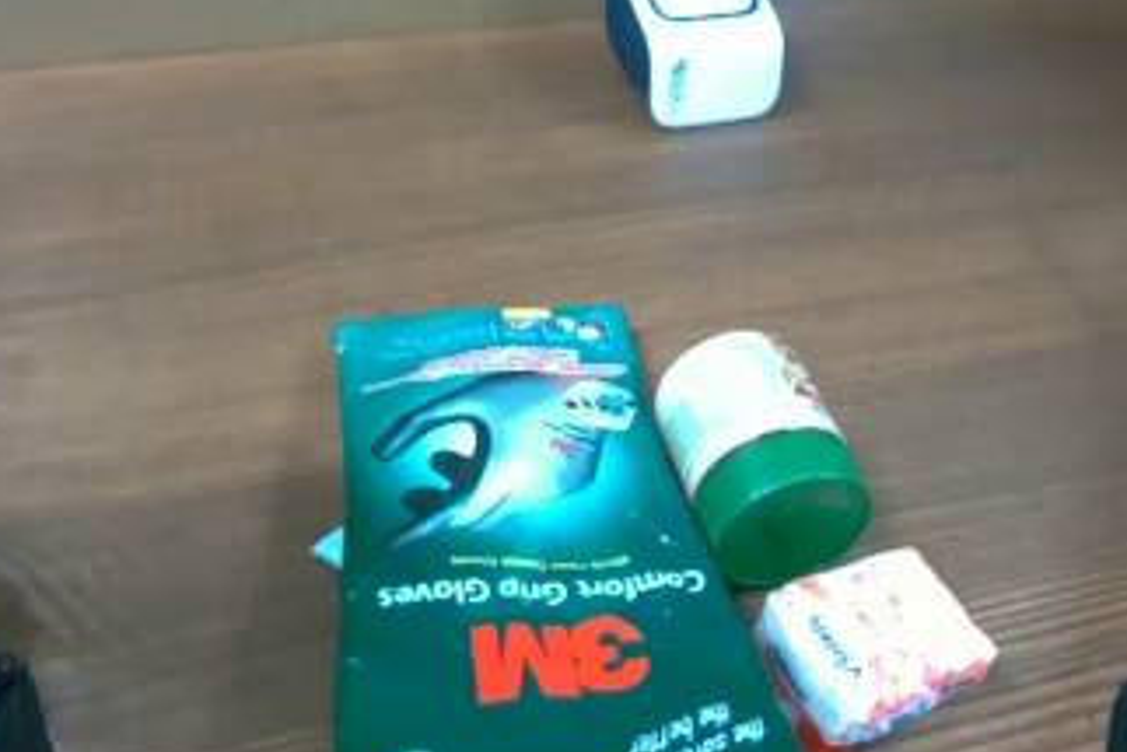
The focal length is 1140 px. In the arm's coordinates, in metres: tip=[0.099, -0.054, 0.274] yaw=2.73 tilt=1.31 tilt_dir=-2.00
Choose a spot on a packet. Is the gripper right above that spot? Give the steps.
Packet: at (568, 750)
Going straight down, the gripper lands: below the image
Offset right in the image ~ 0.005 m
Offset up in the image ~ 0.119 m
Image right, in the arm's axes = (cos(yaw), sin(yaw)) = (cos(2.73), sin(2.73)) = (-0.916, 0.400)
Image up, in the arm's axes = (-sin(yaw), cos(yaw)) = (-0.400, -0.916)
Move = offset right * image right + offset up * image up = 0.005 * (-0.916, 0.400) + 0.119 * (-0.400, -0.916) = (-0.052, -0.107) m
Goal = tip + move = (0.099, -0.054) + (-0.052, -0.107) = (0.047, -0.161) m
Length of the move = sqrt((-0.052)**2 + (-0.107)**2) = 0.119 m
Lined up (within 0.02 m)? 0.119 >= 0.02, so no
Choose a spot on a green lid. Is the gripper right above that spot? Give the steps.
Green lid: at (785, 494)
Going straight down, the gripper lands: below the image
Offset right in the image ~ 0.081 m
Offset up in the image ~ 0.221 m
Image right, in the arm's axes = (cos(yaw), sin(yaw)) = (cos(2.73), sin(2.73)) = (-0.916, 0.400)
Image up, in the arm's axes = (-sin(yaw), cos(yaw)) = (-0.400, -0.916)
Move = offset right * image right + offset up * image up = 0.081 * (-0.916, 0.400) + 0.221 * (-0.400, -0.916) = (-0.163, -0.170) m
Goal = tip + move = (0.099, -0.054) + (-0.163, -0.170) = (-0.064, -0.224) m
Length of the move = sqrt((-0.163)**2 + (-0.170)**2) = 0.236 m
Lined up (within 0.02 m)? 0.236 >= 0.02, so no
